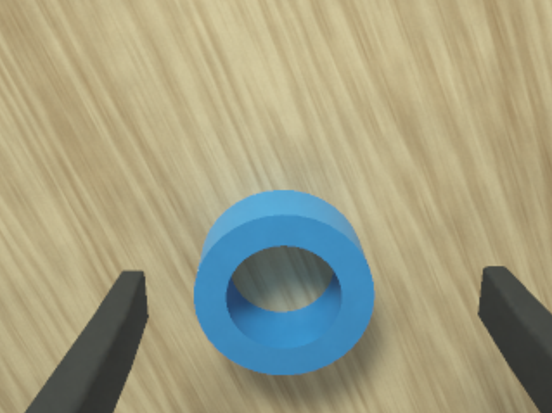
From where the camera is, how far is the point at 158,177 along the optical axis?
0.558 feet

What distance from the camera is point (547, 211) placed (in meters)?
0.177

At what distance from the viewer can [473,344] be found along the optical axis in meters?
0.193

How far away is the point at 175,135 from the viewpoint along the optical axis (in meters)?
0.166

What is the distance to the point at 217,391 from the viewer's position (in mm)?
198

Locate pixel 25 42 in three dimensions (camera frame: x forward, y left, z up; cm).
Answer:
(15.5, 6.9, 4.5)

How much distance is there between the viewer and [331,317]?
171 mm

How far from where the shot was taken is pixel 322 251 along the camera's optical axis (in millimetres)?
159

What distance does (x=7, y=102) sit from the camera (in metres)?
0.161

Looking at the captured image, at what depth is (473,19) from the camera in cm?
15.5
